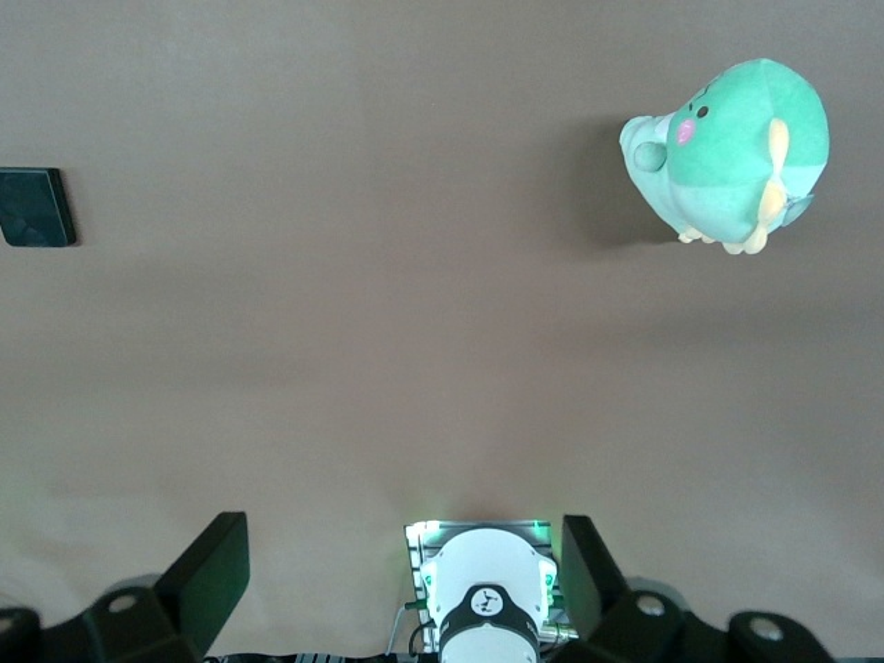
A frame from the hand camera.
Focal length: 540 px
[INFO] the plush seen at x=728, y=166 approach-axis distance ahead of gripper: 22.0 cm.
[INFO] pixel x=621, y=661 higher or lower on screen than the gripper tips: Lower.
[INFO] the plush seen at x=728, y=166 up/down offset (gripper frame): Up 15.1 cm.
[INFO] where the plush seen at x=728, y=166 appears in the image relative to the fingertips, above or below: Above.
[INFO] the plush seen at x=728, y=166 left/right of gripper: Right.
